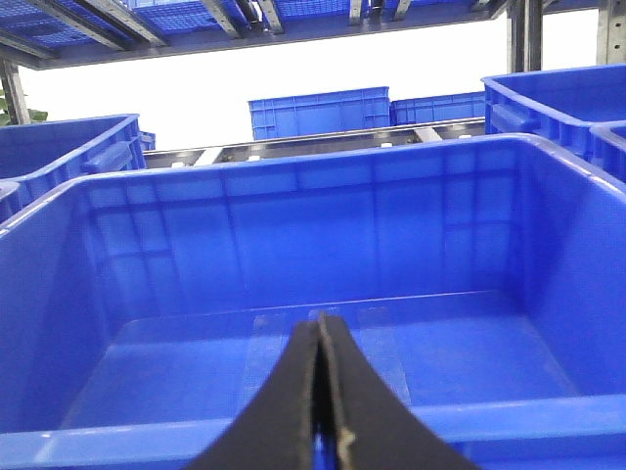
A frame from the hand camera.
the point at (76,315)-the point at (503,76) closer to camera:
The point at (76,315).
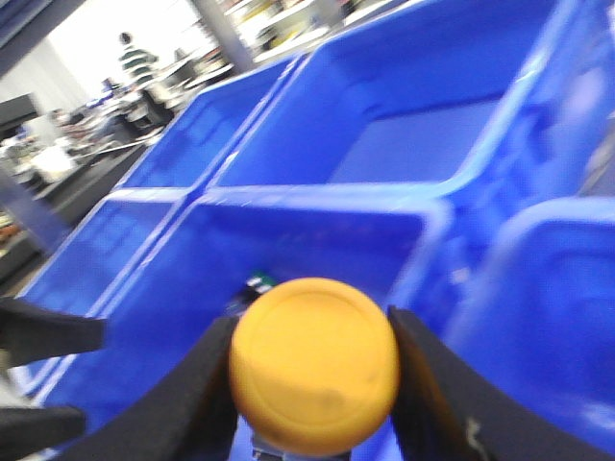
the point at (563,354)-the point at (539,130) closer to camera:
The point at (563,354).
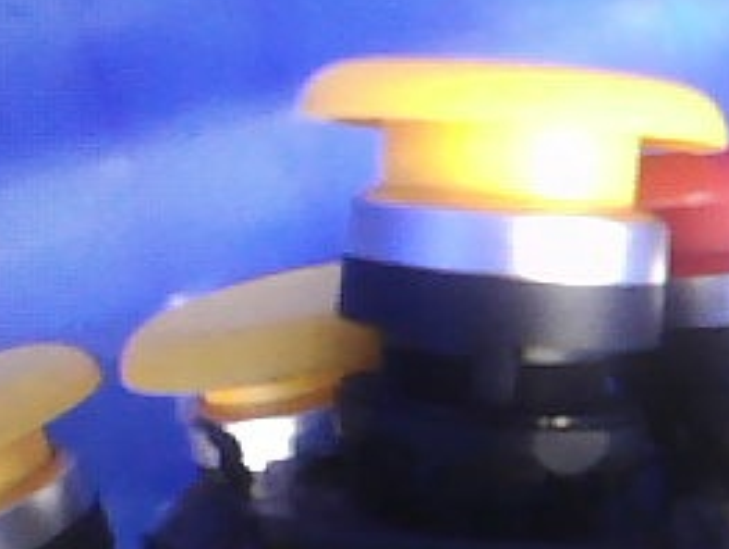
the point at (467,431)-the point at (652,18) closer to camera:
The point at (467,431).
